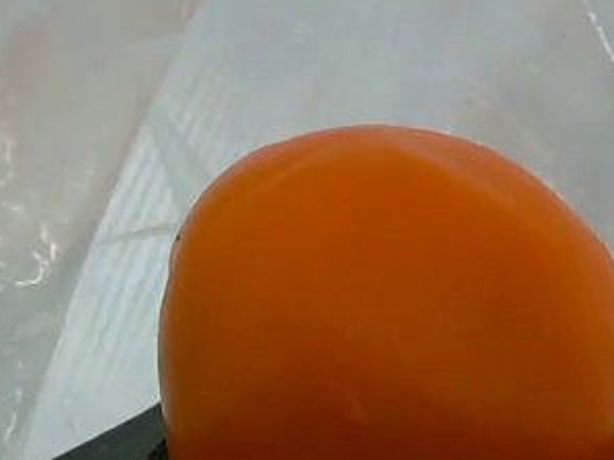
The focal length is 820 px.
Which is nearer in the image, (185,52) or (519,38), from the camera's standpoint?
(519,38)

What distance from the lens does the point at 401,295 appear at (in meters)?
0.088

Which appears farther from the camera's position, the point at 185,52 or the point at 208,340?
the point at 185,52

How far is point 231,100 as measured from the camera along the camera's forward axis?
0.853 feet

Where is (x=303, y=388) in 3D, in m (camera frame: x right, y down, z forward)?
(0.000, 0.017, 0.087)

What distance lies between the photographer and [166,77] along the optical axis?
0.870ft

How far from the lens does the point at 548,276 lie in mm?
91

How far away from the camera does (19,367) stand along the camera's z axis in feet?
0.924

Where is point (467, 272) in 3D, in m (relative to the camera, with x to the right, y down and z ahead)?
(0.018, 0.005, 0.089)

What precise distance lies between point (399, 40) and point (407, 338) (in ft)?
0.571

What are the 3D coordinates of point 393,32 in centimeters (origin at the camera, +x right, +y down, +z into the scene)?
(2.6, -6.0, 24.6)

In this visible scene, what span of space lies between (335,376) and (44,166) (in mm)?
212

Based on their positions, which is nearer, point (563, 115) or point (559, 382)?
point (559, 382)

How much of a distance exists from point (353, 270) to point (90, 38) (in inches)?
8.12

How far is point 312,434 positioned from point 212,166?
18.3 cm

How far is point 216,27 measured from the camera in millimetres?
260

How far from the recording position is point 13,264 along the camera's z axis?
28.1 centimetres

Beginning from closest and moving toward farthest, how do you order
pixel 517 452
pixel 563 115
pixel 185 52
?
pixel 517 452 < pixel 563 115 < pixel 185 52

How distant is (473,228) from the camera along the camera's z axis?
91mm

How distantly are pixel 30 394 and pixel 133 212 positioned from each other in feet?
0.229

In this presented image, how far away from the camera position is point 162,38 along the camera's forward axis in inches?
10.44

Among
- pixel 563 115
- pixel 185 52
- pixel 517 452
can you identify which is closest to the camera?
pixel 517 452

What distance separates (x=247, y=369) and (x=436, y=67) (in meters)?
0.172
